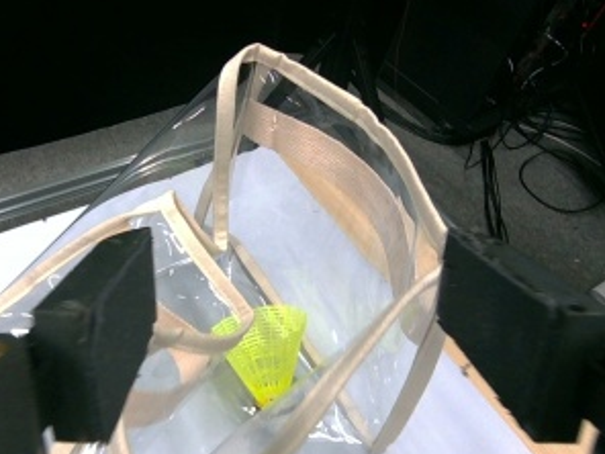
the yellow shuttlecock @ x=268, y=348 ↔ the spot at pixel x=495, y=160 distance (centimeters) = 147.0
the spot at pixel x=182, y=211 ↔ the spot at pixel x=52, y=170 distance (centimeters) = 110.6
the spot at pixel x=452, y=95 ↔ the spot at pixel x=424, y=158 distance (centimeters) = 23.9
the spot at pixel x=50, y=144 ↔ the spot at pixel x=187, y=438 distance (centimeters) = 120.6
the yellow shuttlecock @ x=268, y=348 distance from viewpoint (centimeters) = 28.7
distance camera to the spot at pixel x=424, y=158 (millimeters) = 1519
